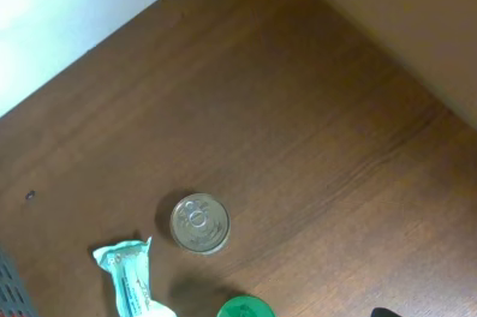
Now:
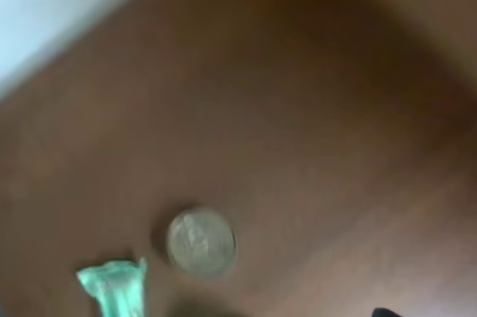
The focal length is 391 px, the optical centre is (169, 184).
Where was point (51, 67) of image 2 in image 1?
[72, 76]
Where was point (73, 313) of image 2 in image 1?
[87, 286]
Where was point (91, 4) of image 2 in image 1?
[108, 23]
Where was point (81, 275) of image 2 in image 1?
[95, 253]
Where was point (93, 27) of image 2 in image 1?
[108, 42]
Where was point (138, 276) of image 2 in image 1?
[145, 250]
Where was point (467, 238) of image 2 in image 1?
[429, 219]
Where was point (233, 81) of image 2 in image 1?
[228, 87]
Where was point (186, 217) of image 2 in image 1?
[187, 200]
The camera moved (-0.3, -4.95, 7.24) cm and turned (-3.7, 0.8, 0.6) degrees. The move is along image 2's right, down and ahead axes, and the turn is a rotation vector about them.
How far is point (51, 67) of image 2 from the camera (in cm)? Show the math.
Match in image 1: (72, 76)
Lens distortion: small
With the camera's turn undone = (72, 76) rotated by (3.7, -0.8, -0.6) degrees = (63, 49)
Disparity in y = 49 − 67 = -18 px
Pixels from centre = 49 − 184 = -135 px
Depth = (focal length × move down − pixels from centre × move ahead) / disparity = (391 × (-4.95) − (-135) × 7.24) / (-18) = (-1935.45 − (-977.4)) / (-18) = -958.05 / (-18) = 53.2 cm
